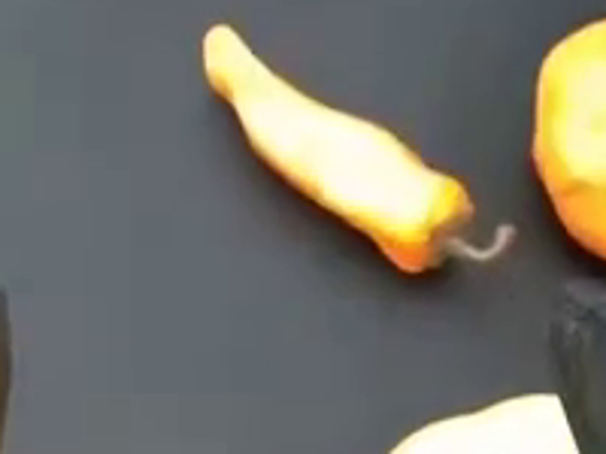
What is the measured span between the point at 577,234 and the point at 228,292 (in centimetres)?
12.2

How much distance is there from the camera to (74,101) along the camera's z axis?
0.392m

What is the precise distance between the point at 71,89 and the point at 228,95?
69 mm

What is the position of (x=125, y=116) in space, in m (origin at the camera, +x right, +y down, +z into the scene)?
(-0.072, -0.045, 0.389)

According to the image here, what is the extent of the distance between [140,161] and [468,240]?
127 millimetres

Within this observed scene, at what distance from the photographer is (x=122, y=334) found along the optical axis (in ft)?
1.125

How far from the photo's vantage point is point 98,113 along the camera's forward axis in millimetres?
389

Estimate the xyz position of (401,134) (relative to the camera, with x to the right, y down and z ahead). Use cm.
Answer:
(3.7, -3.7, 39.2)

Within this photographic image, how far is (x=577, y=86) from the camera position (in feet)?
1.145

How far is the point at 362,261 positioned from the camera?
363 mm

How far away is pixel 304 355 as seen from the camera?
0.344 meters

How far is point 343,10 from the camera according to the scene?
425 millimetres

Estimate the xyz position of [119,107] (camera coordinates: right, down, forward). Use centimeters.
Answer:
(-7.5, -4.9, 39.2)

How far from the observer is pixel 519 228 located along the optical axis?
0.374 metres

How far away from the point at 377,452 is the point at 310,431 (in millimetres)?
22

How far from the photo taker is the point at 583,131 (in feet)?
1.117

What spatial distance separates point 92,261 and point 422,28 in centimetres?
17.2
